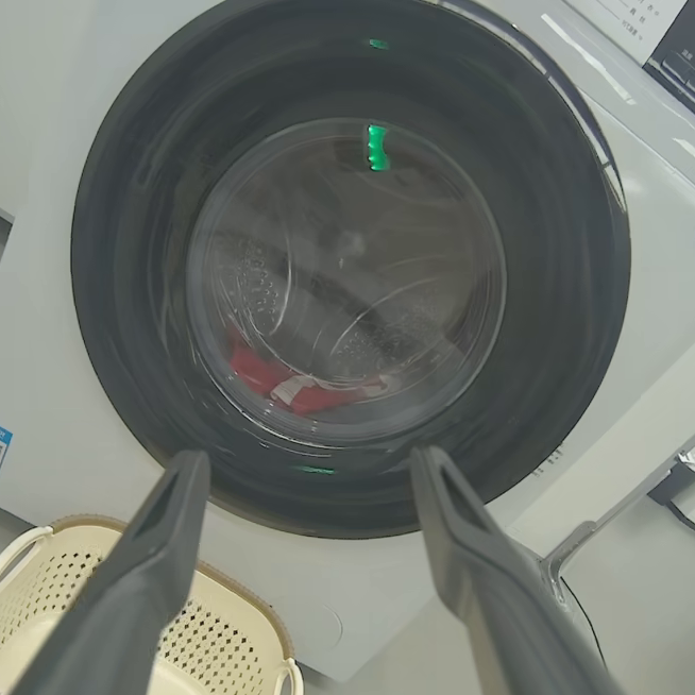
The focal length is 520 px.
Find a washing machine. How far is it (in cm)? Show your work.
Position in the image: (402, 216)
Edge pixels: (64, 92), (644, 391)
Span in the image = sqrt((644 - 64)^2 + (391 - 92)^2) = 653 px
Actual span: about 53.1 cm
Distance from the camera = focal length * actual span / span in the image = 520 * 53.1 / 653 = 42.3 cm
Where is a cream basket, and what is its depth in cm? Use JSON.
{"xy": [227, 662], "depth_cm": 51.3}
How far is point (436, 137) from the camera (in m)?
0.39
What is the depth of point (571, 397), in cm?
41.5
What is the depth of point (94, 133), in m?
0.40
